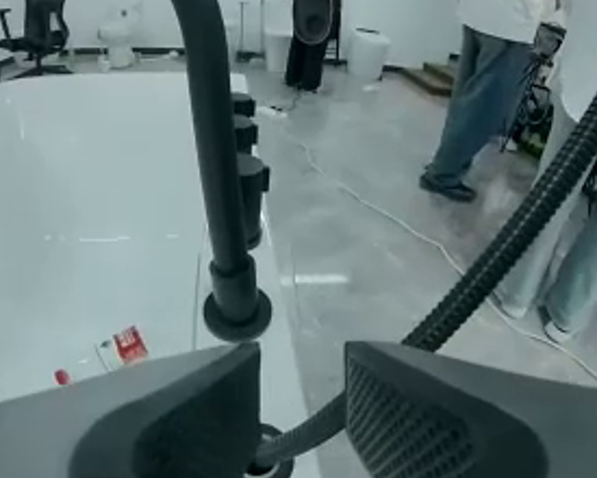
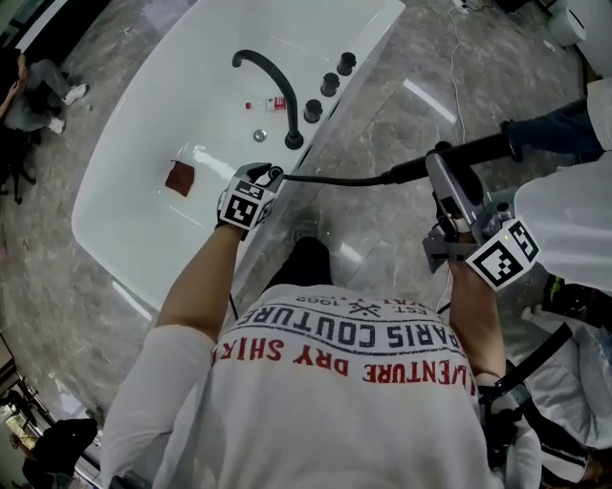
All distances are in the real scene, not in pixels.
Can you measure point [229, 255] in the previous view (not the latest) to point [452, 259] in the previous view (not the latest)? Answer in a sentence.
The vector from point [229, 255] in the previous view (not the latest) to point [452, 259] in the previous view (not the latest) has a length of 3.8 feet.
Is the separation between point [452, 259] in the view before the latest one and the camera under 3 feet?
no
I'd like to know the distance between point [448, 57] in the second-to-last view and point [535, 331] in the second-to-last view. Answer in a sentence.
The vector from point [448, 57] in the second-to-last view to point [535, 331] in the second-to-last view has a length of 13.0 feet.
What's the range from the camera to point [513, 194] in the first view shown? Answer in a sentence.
The depth of point [513, 194] in the first view shown is 5.4 feet.
